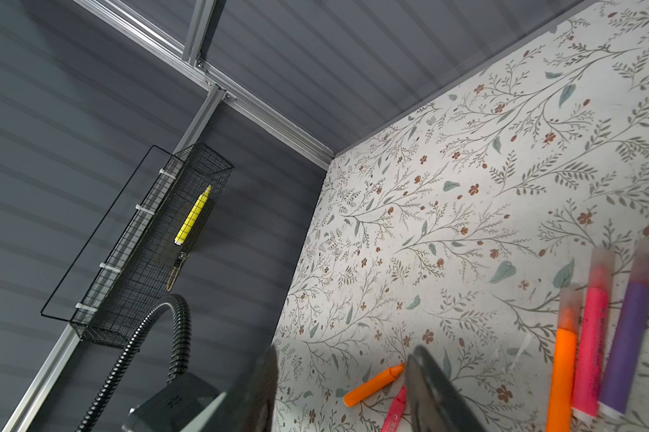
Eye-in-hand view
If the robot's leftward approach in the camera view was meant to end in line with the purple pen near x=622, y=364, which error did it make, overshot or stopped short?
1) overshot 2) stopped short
1)
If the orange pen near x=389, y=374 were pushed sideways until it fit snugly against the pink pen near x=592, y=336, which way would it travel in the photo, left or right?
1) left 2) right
2)
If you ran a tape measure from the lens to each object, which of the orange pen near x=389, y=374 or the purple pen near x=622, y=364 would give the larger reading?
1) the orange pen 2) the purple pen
1)
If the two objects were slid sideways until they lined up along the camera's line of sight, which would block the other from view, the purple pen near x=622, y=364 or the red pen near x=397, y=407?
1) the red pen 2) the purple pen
2)
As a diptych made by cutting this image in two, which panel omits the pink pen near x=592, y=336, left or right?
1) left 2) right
1)
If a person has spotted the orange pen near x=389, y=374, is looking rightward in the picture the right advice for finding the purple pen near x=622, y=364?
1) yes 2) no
1)
